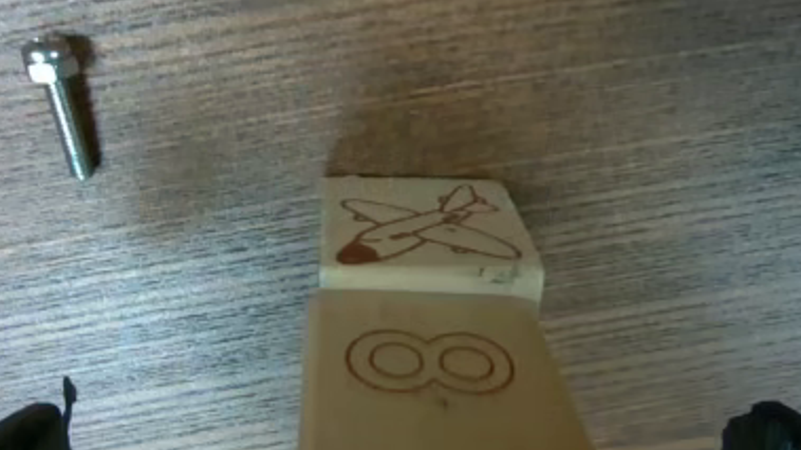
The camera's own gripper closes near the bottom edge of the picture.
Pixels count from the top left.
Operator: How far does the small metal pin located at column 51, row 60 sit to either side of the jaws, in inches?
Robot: Left: 2.0 inches.
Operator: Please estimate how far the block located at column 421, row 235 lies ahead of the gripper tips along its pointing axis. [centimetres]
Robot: 1.5 centimetres.
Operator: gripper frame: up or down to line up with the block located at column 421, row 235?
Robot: Up.
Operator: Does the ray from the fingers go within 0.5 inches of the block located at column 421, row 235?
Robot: Nope.
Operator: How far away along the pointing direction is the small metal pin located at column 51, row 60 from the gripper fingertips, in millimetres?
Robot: 26 millimetres.
